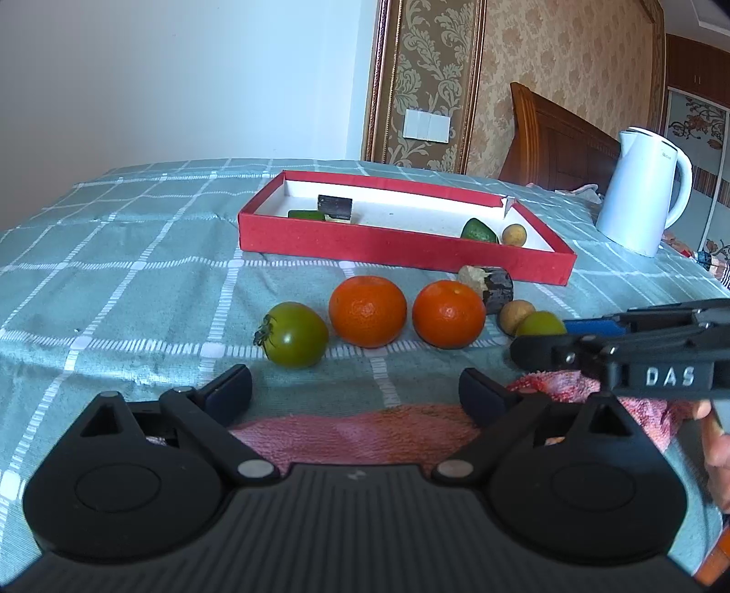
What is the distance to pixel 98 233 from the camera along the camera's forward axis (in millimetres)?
282

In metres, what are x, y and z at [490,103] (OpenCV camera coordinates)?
(0.489, -0.674, 1.038)

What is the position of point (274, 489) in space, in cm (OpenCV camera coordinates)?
(-1.5, 3.7, 5.4)

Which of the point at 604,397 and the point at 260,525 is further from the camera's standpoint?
the point at 604,397

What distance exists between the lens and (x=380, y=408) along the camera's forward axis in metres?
0.150

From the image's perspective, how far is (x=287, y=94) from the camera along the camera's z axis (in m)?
0.796

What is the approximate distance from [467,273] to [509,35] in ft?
4.192

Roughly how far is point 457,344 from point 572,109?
5.655 feet

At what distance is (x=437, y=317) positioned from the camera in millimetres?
180

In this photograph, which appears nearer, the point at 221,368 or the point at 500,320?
the point at 221,368

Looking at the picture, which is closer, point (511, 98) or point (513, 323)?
point (513, 323)

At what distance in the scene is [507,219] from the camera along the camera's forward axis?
430 mm

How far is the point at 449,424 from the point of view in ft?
0.394

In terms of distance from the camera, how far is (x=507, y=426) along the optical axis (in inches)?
2.92

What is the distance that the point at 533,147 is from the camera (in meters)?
1.058

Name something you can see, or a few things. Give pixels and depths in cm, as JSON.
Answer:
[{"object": "pink towel", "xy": [365, 434], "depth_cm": 11.9}, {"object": "white kettle", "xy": [638, 192], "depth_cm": 43.3}, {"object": "checked green cloth", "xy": [137, 283], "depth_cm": 21.5}]

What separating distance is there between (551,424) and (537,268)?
0.229 metres

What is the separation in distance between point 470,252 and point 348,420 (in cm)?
18.7
